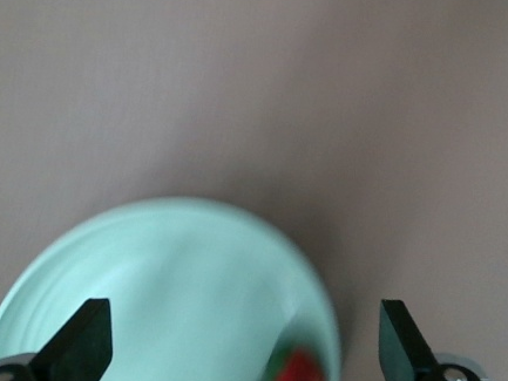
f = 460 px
Side offset from my fingertips to the plate at (155,286)?
A. left by 61 mm B. right by 61 mm
A. left by 61 mm

200 mm forward along the gripper axis — would that still leave it short of the plate at (155,286)?
A. No B. Yes
A. No

